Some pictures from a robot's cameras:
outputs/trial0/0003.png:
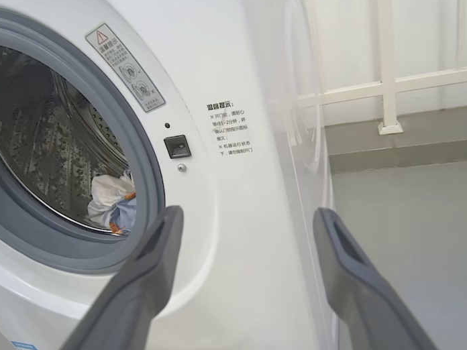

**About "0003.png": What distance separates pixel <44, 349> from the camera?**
It's 0.568 m away.

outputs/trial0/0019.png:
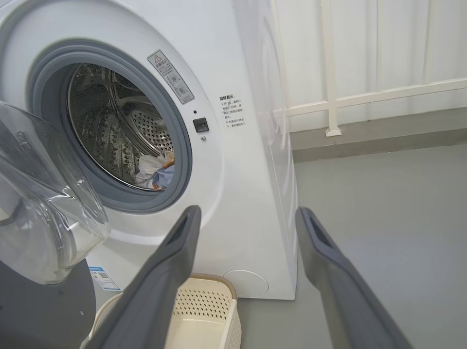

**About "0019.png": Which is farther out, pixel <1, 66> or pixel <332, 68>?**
pixel <332, 68>

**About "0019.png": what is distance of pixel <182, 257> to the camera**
I'd say 0.080 m.

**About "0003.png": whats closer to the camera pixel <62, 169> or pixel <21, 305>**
Should be pixel <21, 305>.

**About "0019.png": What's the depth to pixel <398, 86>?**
I'd estimate 0.996 m.

